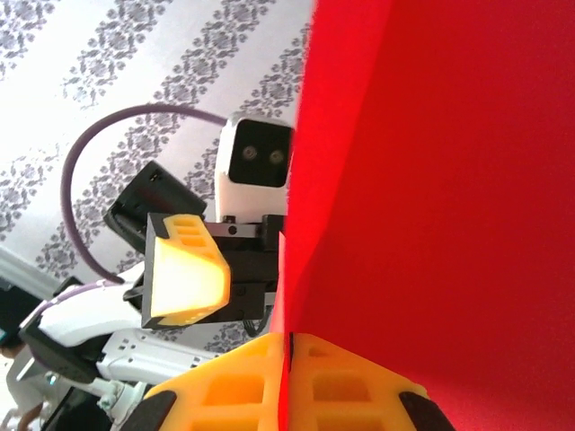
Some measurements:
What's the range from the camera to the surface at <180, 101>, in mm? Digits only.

661

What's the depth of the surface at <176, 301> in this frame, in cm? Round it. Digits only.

15

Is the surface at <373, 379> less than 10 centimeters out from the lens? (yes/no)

yes

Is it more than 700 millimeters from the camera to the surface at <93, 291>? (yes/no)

no

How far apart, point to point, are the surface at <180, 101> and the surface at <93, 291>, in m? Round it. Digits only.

0.40

